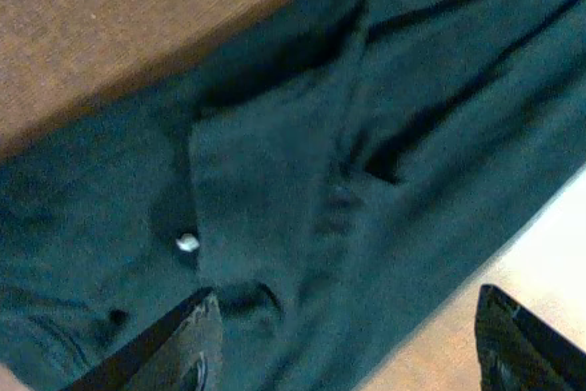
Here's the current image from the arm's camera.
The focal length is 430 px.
State the lateral offset of the trousers located at (325, 155) with respect to the gripper tips. 0.012 metres to the left
Would moving the gripper 0.057 metres in its pointing direction leave it still before the trousers located at (325, 155)? yes
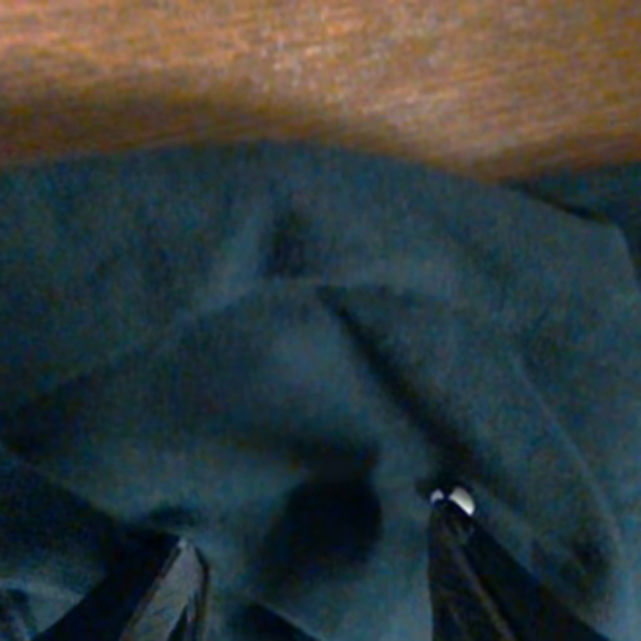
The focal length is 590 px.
Would moving the gripper 0.03 metres in its pointing direction leave it still before the cloth located at (322, 324)? no
